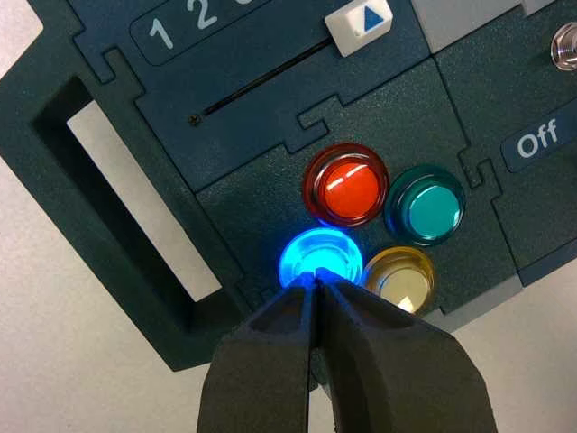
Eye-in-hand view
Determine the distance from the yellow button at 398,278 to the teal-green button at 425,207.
3 centimeters.
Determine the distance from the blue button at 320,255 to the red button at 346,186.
3 centimeters.
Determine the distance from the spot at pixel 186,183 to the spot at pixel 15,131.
6 centimeters.
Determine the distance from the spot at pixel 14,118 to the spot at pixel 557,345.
37 centimeters.
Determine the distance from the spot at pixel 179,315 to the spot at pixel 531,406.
31 centimeters.
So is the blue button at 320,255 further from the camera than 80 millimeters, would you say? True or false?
True.
